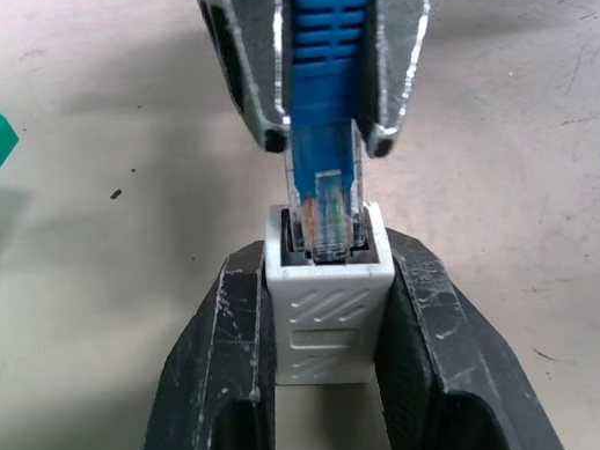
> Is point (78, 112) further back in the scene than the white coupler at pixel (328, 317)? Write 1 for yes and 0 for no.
1
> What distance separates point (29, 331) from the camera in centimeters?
around 9.7 centimeters
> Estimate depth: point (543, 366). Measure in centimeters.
around 9.1 centimeters
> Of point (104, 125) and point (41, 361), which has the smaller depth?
point (41, 361)
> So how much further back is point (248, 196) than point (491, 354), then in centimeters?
around 6.1 centimeters
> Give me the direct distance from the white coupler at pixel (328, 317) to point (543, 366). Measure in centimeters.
around 4.6 centimeters
